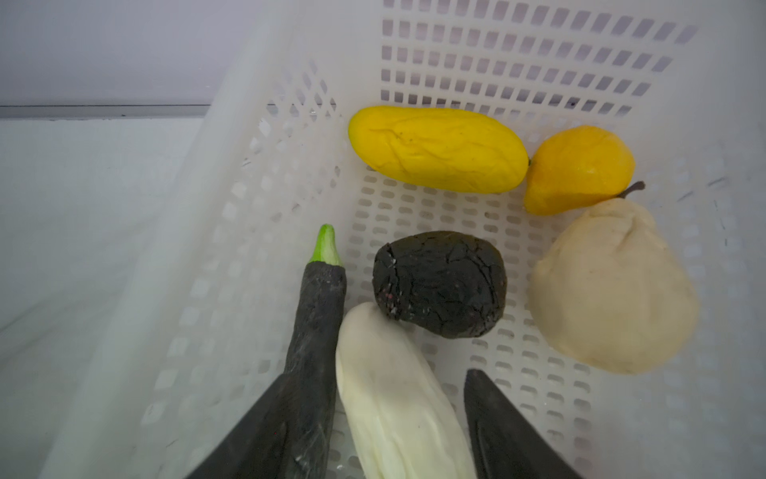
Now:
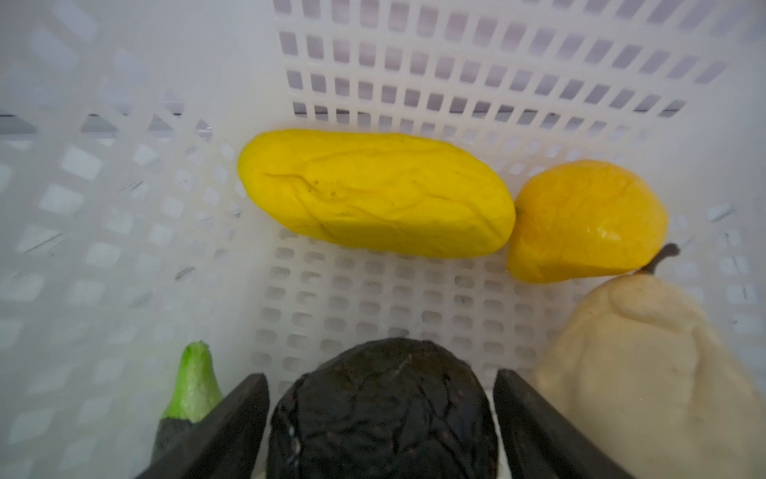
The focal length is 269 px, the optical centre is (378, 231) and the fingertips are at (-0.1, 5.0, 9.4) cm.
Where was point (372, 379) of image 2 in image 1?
[432, 238]
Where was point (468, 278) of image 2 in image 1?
[494, 214]
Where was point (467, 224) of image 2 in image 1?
[494, 162]
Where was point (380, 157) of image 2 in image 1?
[440, 119]
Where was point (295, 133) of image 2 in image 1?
[384, 107]
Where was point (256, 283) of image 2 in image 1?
[350, 208]
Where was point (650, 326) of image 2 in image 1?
[609, 217]
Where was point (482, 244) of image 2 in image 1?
[504, 179]
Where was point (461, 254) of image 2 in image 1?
[490, 188]
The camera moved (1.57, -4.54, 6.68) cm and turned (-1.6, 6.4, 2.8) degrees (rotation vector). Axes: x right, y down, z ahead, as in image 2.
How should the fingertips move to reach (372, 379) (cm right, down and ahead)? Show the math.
Match in image 1: (432, 238)
Lens distortion: small
Corrected for the turn = (432, 238) rotated by (1.6, -6.4, -2.8) degrees = (401, 229)
Shift in y = 229 - 379 = -150 px
Pixels from centre = 229 - 231 = -2 px
Depth = (focal length · move down - pixels from centre · move ahead) / shift = (269 · (-4.54) - (-2) · 6.68) / (-150) = (-1221.26 - (-13.36)) / (-150) = -1207.9 / (-150) = 8.1 cm
Right of the camera ≈ -0.2 cm
Down from the camera ≈ 4.2 cm
From the fingertips = (right, down, depth) - fingertips = (-0.2, 4.2, 8.1) - (-0.1, 5.0, 9.4) = (-0.1, -0.8, -1.3) cm
If I closed now, would that point be between the fingertips? maybe
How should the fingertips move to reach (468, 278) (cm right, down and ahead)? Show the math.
Match in image 1: (494, 214)
Lens distortion: small
Corrected for the turn = (494, 214) rotated by (1.6, -6.4, -2.8) degrees = (459, 203)
Shift in y = 203 - 278 = -75 px
Pixels from centre = 203 - 231 = -28 px
Depth = (focal length · move down - pixels from centre · move ahead) / shift = (269 · (-4.54) - (-28) · 6.68) / (-75) = (-1221.26 - (-187.04)) / (-75) = -1034.22 / (-75) = 13.8 cm
Right of the camera = (x - centre x) · depth / focal length = (468 - 378) · 13.8 / 269 = 4.6 cm
Down from the camera = (y - centre y) · depth / focal length = (278 - 231) · 13.8 / 269 = 2.4 cm
From the fingertips = (right, down, depth) - fingertips = (4.6, 2.4, 13.8) - (-0.1, 5.0, 9.4) = (4.7, -2.6, 4.4) cm
If I closed now, would that point be between the fingertips? no
